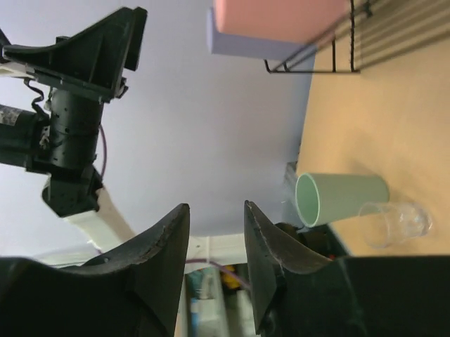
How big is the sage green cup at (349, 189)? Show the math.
Actual size ≈ 14.3 cm
Endpoints: (296, 203), (384, 181)
Size in the image = √((384 - 296)² + (203 - 181)²) = 91 px
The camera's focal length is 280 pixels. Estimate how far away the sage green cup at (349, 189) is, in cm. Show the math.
Depth = focal length · actual size / size in the image = 280 · 14.3 / 91 = 44.0 cm
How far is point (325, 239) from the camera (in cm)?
62.0
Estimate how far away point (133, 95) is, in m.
0.664
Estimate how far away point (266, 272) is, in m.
0.067
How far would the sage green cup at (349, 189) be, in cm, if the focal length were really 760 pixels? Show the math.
Depth = focal length · actual size / size in the image = 760 · 14.3 / 91 = 119.4 cm
